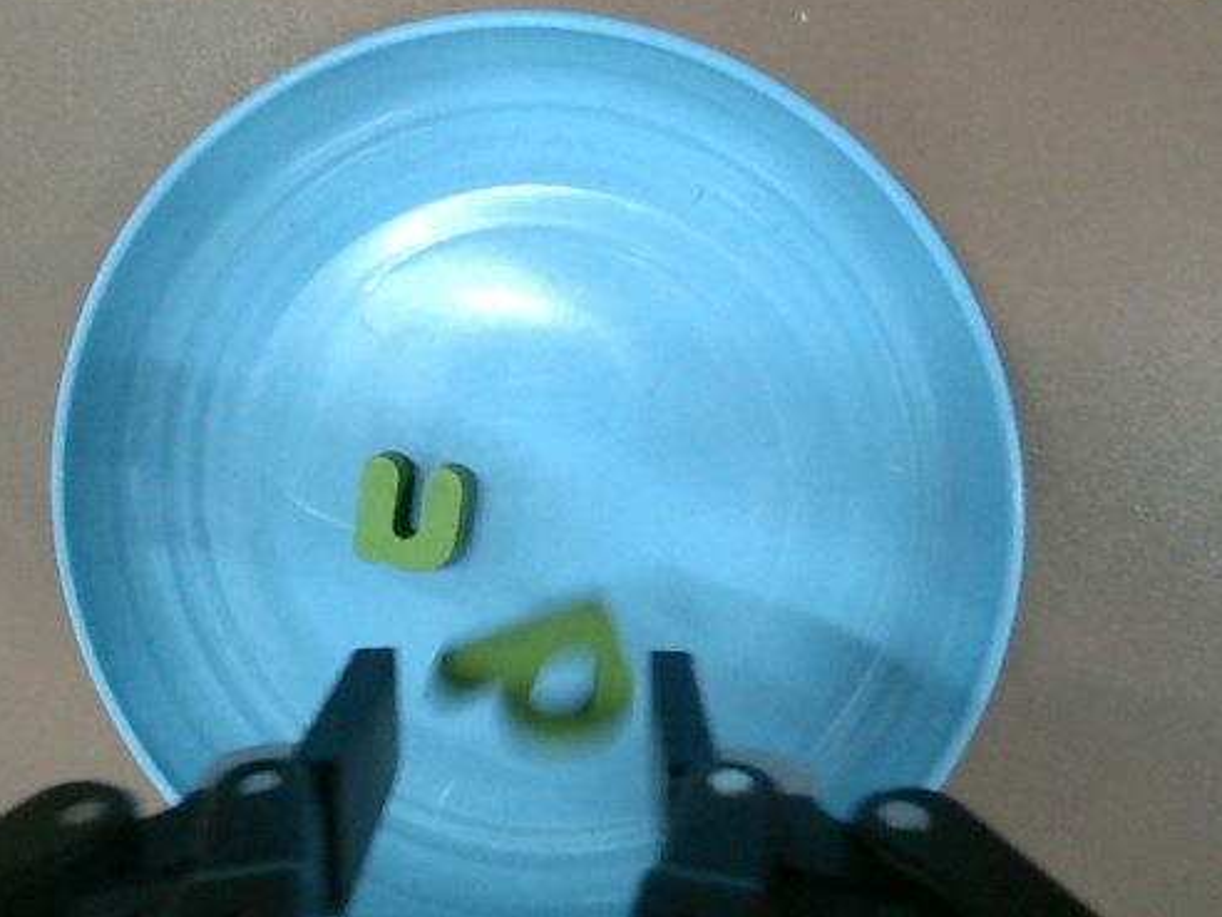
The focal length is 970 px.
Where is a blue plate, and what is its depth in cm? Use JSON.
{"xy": [562, 257], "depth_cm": 21.0}
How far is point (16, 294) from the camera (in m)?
0.233
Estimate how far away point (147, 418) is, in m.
0.213
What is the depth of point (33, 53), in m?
0.227
